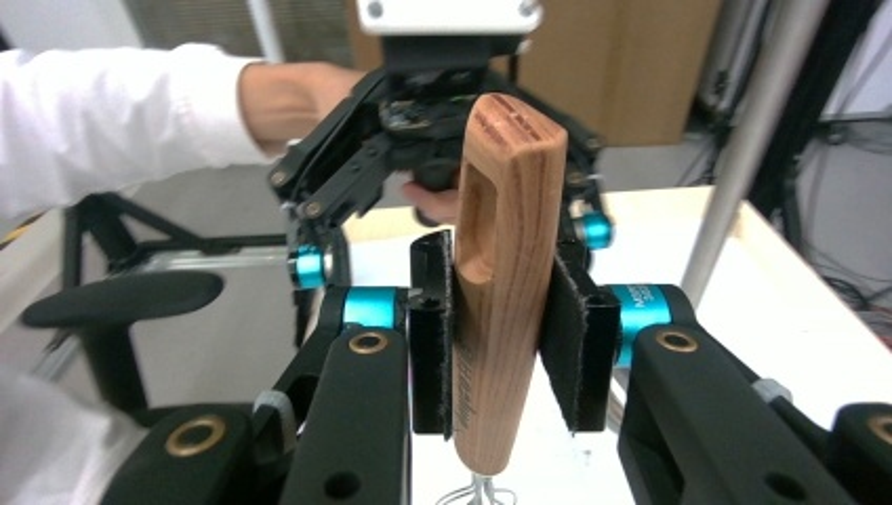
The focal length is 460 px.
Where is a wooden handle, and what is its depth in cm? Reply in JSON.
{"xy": [516, 142], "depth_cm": 7.1}
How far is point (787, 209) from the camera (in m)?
1.309
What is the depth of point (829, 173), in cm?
180.3
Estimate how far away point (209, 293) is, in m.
0.537
